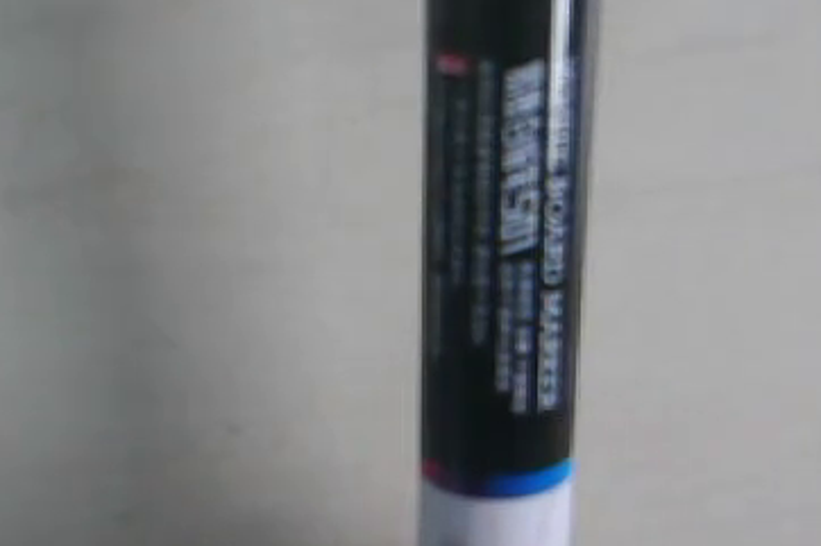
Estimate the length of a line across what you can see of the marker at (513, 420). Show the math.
Physical size ≈ 1.3 cm
Edges: (420, 419), (572, 422)
Size in pixels = √((572 − 420)² + (422 − 419)²) = 152 px
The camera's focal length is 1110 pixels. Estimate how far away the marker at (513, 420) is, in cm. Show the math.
Distance = focal length × physical size / size in pixels = 1110 × 1.3 / 152 = 9.5 cm
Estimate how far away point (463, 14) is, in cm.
8.6
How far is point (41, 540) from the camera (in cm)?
13.2
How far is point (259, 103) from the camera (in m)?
0.121
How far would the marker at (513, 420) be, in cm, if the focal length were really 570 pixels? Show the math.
Distance = focal length × physical size / size in pixels = 570 × 1.3 / 152 = 4.9 cm
